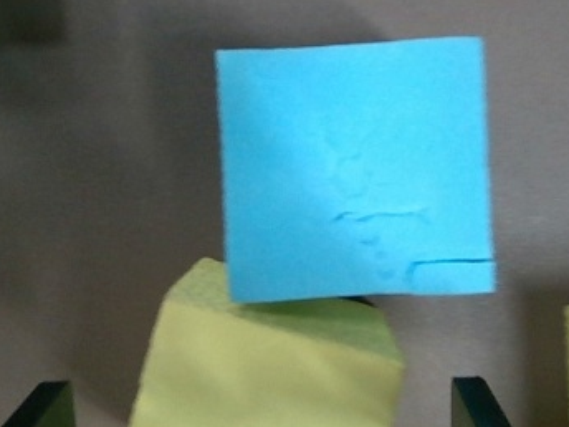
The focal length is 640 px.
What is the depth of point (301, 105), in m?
0.147
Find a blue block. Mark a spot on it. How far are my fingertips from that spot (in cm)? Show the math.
Where the fingertips would meet: at (264, 388), depth ≈ 16.4 cm
Blue block: at (356, 177), depth ≈ 14.7 cm
Forward = object depth - fingertip depth = 14.7 - 16.4 = -1.7 cm
Right of the fingertips ≈ 2.2 cm
Down from the fingertips ≈ -5.4 cm
Distance = sqrt(forward^2 + right^2 + down^2) = sqrt((-1.7)^2 + 2.2^2 + (-5.4)^2) = 6.1 cm
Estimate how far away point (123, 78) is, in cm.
20.6
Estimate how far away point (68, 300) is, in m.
0.206
